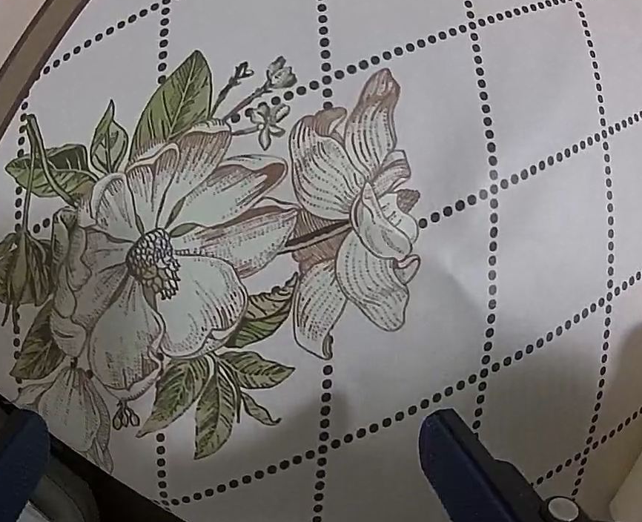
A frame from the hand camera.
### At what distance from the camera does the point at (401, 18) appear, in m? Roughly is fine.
Estimated at 0.15m.

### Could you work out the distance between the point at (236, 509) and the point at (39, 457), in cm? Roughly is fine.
Around 8cm.

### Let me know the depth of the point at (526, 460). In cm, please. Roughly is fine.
The camera is 16cm from the point at (526, 460).

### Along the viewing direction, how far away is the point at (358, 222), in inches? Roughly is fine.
I'd estimate 6in.

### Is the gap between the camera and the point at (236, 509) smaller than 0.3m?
yes

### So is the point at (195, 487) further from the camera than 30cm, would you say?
no

